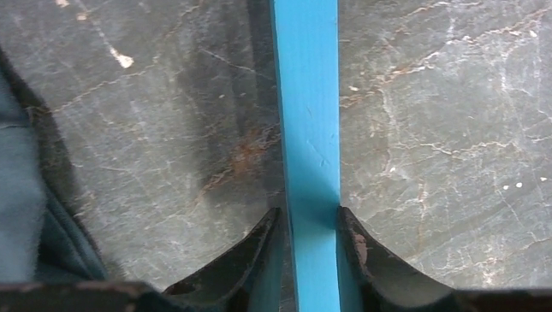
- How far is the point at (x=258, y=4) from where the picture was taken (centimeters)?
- 13.4 cm.
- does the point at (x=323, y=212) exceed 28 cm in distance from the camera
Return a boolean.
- False
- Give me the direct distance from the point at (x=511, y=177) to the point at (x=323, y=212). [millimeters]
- 103 mm.
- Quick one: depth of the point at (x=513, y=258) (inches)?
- 7.5 in.
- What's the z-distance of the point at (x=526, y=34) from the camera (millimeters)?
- 146 mm.
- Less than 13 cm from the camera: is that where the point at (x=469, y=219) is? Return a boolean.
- False
